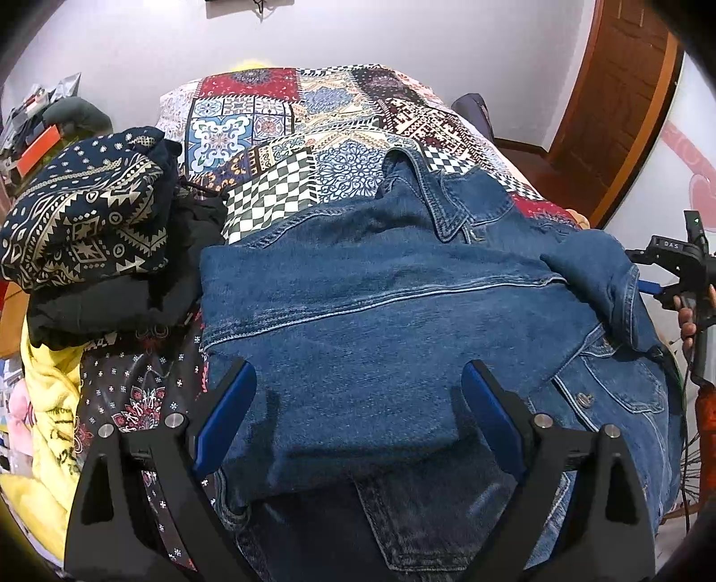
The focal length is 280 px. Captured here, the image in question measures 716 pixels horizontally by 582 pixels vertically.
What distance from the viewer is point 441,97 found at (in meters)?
1.279

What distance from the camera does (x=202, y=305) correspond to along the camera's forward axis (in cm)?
18.2

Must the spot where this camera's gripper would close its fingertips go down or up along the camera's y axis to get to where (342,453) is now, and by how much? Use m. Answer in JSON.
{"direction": "down", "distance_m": 0.046}

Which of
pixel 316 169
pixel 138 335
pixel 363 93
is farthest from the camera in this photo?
pixel 363 93

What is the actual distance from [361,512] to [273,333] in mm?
118

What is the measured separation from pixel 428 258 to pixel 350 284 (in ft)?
0.259

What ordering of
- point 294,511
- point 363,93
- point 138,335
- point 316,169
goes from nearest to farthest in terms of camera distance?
point 294,511 → point 138,335 → point 316,169 → point 363,93

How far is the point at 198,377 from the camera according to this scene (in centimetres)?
17.8

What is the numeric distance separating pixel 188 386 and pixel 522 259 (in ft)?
1.140

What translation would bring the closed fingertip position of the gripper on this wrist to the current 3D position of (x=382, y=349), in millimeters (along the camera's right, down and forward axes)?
(15, 1, 27)

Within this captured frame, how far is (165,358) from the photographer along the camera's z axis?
0.726ft

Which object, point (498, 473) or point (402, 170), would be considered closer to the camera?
point (498, 473)

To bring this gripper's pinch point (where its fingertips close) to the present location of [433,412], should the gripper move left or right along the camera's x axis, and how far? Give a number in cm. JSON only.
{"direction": "right", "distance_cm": 3.9}

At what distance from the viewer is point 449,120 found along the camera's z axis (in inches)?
20.33

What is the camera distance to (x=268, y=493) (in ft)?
0.324

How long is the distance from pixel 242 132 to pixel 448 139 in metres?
0.414

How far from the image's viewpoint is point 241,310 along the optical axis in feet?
0.585

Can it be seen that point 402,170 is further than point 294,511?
Yes

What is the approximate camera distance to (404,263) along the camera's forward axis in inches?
8.79

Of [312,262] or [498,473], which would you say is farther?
[312,262]

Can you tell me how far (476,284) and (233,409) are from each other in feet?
0.664

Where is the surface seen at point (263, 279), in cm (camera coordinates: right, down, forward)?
(-7.2, -0.8, 20.0)

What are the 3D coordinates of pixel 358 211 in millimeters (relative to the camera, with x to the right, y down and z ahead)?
(0, -70, 240)

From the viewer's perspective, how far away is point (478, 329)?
0.572 feet

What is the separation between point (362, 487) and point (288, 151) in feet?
1.256

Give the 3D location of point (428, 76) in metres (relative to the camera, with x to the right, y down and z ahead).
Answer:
(0.391, -1.181, 1.153)

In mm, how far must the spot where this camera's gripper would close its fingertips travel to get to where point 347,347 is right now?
30
